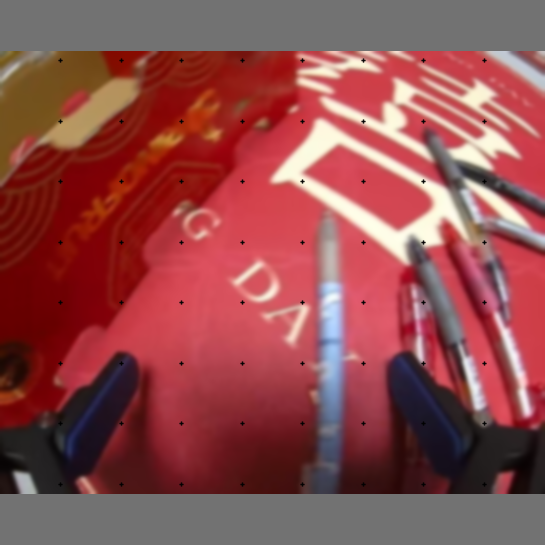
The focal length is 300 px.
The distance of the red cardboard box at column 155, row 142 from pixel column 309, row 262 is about 0.087 m.
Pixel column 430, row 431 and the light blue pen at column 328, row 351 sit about 0.053 m from each other.
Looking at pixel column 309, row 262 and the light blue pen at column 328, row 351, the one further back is pixel column 309, row 262.
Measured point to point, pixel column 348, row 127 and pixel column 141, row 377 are 0.197 m apart.
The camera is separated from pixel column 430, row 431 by 0.072 m.
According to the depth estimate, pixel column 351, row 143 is 0.176 m from the camera.
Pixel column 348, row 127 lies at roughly 0.185 m from the camera.
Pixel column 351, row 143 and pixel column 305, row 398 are 0.153 m apart.
